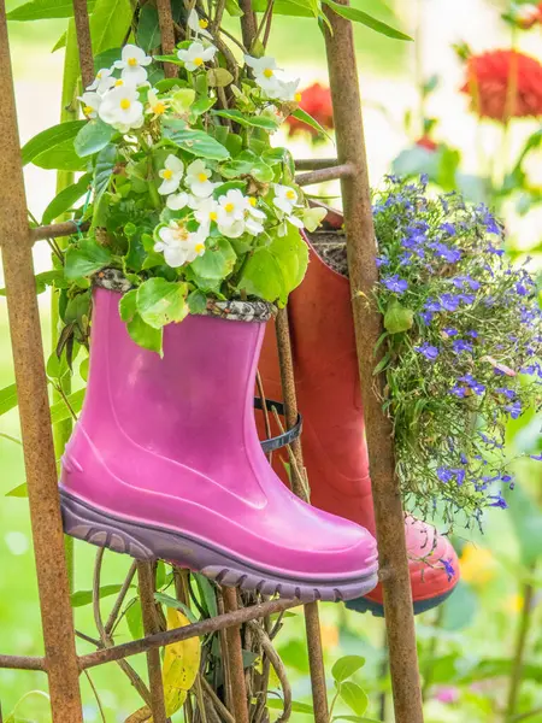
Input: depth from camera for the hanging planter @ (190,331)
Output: 104.2 centimeters
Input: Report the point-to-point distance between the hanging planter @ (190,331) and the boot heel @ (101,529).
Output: 13.7 centimeters
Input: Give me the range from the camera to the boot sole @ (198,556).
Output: 105.0 centimeters
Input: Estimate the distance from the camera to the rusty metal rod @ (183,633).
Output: 111.7 centimeters
